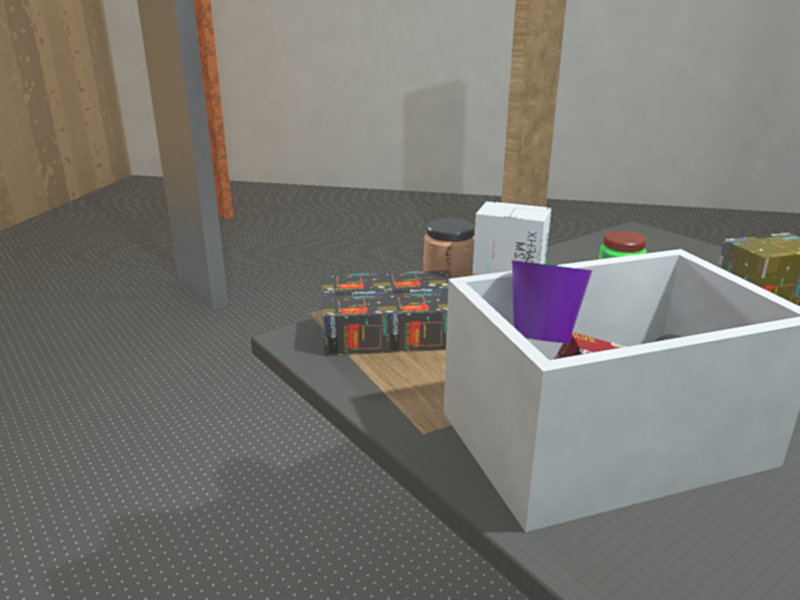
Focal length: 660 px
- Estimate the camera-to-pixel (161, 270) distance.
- about 305.7 centimeters
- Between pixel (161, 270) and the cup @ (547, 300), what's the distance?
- about 271.8 centimeters
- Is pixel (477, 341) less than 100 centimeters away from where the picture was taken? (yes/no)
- yes
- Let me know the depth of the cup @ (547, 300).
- about 65.0 centimeters
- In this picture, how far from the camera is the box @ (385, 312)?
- about 88.0 centimeters
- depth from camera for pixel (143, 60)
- about 433.6 centimeters
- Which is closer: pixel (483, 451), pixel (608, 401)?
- pixel (608, 401)
